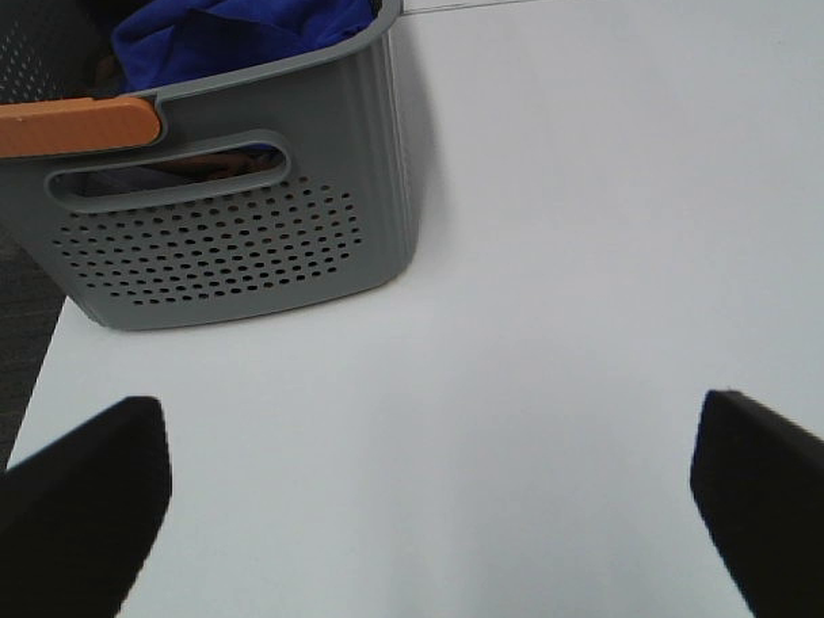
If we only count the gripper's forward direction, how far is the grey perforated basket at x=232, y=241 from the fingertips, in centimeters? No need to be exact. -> 27 centimeters
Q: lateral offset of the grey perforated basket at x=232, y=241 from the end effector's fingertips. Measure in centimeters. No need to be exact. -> left: 11 centimeters
